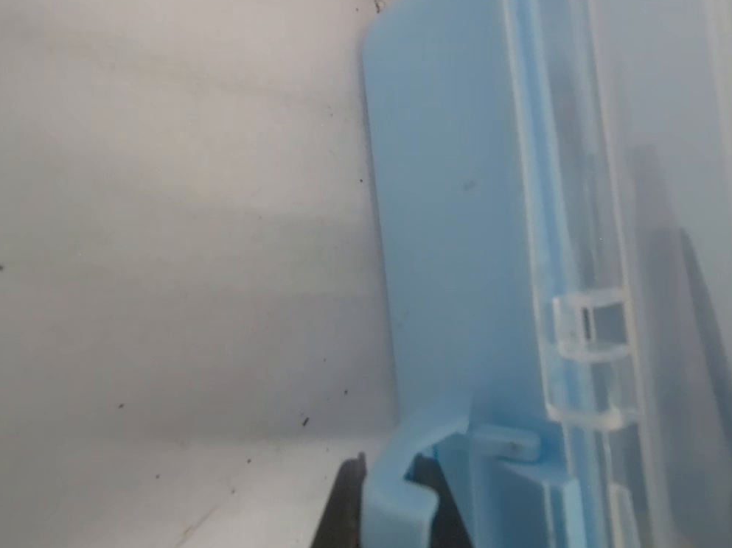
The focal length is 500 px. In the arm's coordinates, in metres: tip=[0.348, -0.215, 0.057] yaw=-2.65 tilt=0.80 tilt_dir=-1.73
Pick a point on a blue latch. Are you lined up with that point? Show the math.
Blue latch: at (399, 528)
Spot straight below the gripper: (293, 433)
Offset right in the picture ≈ -0.011 m, after correcting for the viewing angle (in raw pixels, the point is right of the landing spot)
Offset up in the picture ≈ 0.005 m, after correcting for the viewing angle (in raw pixels, the point is below the landing spot)
Picture right, in the arm's axes = (cos(yaw), sin(yaw)) = (cos(-2.65), sin(-2.65)) = (-0.882, -0.472)
Picture up, in the arm's axes = (-sin(yaw), cos(yaw)) = (0.472, -0.882)
Move = offset right × picture right + offset up × picture up = -0.011 × (-0.882, -0.472) + 0.005 × (0.472, -0.882) = (0.012, 0.001) m
Target = tip + move = (0.348, -0.215) + (0.012, 0.001) = (0.360, -0.214) m
Length of the move = √(0.012² + 0.001²) = 0.012 m
Lined up (within 0.02 m)? 0.012 < 0.02, so yes
